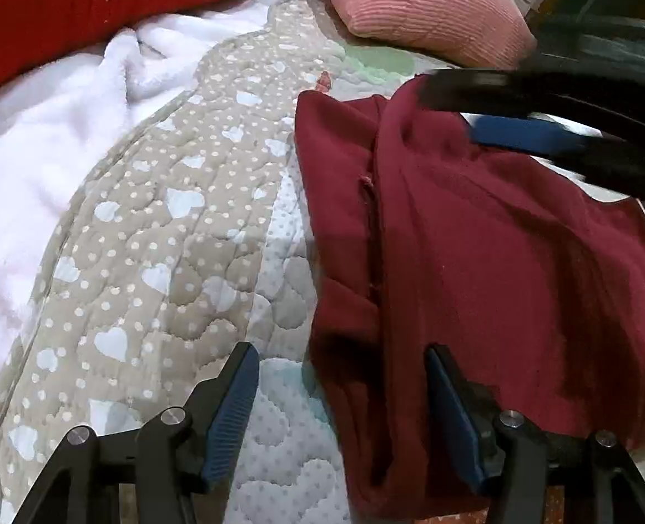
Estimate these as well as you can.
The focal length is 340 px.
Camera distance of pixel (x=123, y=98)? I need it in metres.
0.161

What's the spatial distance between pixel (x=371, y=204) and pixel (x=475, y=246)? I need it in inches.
2.2

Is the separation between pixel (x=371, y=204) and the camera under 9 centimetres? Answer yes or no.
no

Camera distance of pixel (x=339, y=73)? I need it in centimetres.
25.8

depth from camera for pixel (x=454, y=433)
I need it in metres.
0.080

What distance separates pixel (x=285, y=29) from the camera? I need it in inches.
11.1

